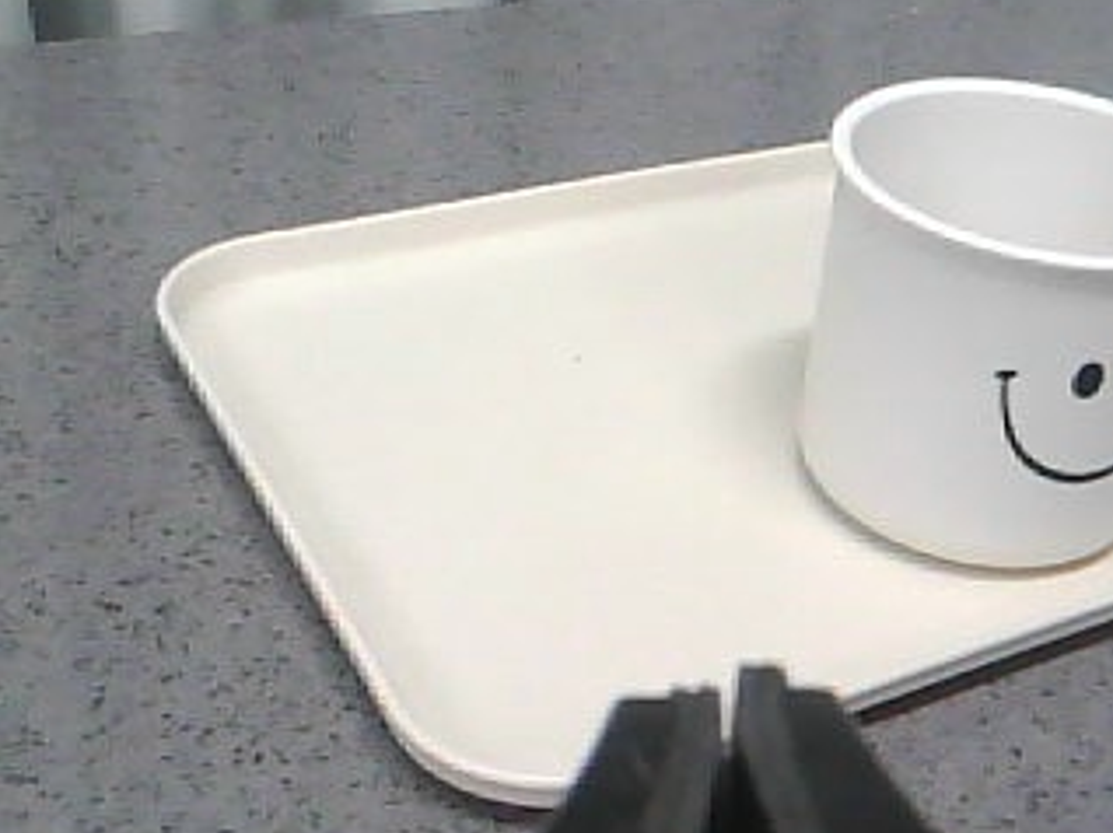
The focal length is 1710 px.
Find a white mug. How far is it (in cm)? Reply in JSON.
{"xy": [1037, 257], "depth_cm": 34.2}
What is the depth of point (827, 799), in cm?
10.2
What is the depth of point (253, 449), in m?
0.403
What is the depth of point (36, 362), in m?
0.427
